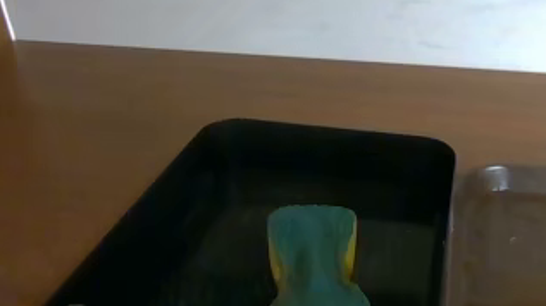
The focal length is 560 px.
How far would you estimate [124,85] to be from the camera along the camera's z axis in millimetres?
617

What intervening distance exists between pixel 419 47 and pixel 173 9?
28.5 cm

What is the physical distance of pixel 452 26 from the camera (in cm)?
57.3

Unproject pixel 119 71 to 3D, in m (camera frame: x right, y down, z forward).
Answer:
(-0.164, -0.090, 0.651)

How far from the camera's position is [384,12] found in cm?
58.9

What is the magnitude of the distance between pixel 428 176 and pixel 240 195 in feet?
0.46

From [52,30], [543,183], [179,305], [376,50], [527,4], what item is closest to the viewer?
[179,305]

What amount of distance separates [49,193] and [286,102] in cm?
21.8

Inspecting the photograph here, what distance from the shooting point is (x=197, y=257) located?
1.218ft

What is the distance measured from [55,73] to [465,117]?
444 millimetres

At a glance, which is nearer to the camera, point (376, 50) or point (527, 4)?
point (527, 4)

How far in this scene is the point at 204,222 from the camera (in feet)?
1.32

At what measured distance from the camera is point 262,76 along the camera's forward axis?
0.61 meters

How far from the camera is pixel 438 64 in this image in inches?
23.65

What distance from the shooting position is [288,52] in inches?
25.59

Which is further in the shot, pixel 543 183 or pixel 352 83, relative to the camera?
pixel 352 83

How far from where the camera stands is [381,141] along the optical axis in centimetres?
40.2

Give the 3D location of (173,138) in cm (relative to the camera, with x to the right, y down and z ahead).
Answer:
(-8.4, -1.3, 51.0)

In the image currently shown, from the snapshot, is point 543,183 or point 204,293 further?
point 543,183

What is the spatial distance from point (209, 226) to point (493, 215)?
0.20m

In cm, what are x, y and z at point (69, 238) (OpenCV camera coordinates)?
(-13.3, 5.7, 40.7)

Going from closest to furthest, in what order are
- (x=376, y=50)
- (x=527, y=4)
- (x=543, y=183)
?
(x=543, y=183)
(x=527, y=4)
(x=376, y=50)

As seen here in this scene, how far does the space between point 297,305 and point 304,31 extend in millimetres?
405
